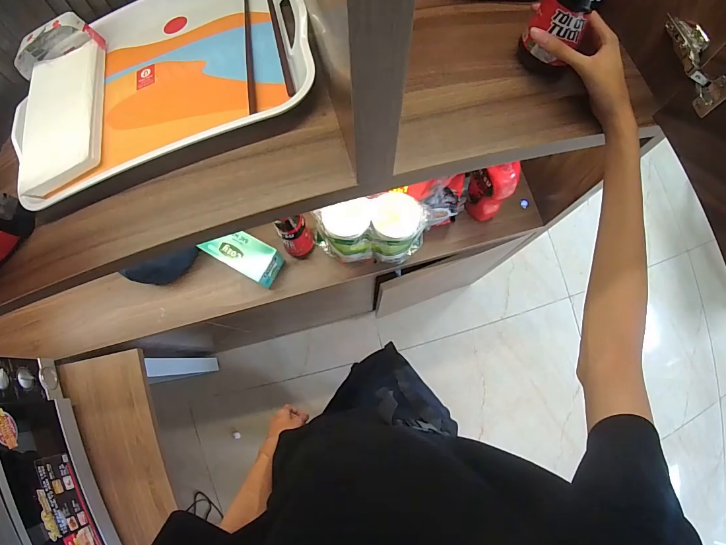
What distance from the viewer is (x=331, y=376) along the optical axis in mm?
1582

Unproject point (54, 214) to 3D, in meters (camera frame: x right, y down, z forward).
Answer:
(-0.335, -0.063, 0.343)

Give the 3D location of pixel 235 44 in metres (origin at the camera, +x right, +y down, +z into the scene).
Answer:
(-0.141, -0.252, 0.380)

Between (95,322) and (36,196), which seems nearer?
(36,196)

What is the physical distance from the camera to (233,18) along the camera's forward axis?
15.08 inches

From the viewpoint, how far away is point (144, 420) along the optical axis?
70.7cm

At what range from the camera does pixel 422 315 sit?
60.30 inches

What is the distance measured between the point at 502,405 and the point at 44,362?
1.503 metres

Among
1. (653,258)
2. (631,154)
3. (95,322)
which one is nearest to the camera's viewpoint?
(631,154)

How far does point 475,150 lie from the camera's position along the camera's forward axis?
1.176ft

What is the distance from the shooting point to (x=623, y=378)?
0.986 feet

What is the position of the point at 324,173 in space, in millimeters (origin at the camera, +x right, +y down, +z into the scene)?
(-34, -88, 352)

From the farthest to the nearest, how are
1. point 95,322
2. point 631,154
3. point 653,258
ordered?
point 653,258, point 95,322, point 631,154

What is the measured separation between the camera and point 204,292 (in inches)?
30.34

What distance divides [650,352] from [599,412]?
63.50 inches

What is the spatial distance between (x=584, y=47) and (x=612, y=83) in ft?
0.173

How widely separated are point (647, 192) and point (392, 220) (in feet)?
5.840

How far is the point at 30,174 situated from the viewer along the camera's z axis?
1.060 ft

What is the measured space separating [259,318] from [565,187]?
101.5cm

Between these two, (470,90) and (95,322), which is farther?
(95,322)

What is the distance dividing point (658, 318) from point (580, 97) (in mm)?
1616

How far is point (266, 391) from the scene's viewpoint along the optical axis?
147.7cm
